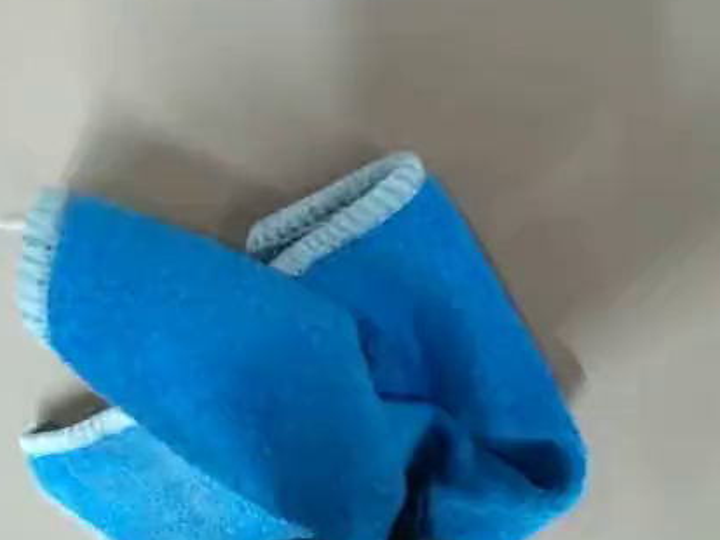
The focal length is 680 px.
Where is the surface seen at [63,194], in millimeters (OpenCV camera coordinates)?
(-64, -16, 152)

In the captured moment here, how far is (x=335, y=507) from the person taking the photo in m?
0.130

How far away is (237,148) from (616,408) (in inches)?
4.10

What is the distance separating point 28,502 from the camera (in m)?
0.195

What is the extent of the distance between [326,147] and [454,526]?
0.280 ft

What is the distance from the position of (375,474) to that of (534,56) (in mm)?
86

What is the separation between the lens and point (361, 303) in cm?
15.0

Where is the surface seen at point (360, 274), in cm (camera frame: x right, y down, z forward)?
(0.0, 0.1, 14.9)

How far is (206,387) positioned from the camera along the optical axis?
0.457ft

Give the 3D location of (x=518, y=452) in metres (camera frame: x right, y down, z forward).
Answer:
(0.036, 0.041, 0.150)

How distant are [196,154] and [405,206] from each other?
0.045 meters

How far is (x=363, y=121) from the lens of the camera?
136 mm

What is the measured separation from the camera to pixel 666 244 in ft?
0.446

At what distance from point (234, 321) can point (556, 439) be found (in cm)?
7.6

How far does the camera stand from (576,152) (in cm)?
13.0

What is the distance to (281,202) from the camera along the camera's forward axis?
0.480ft

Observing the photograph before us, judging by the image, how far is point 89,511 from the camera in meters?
0.176
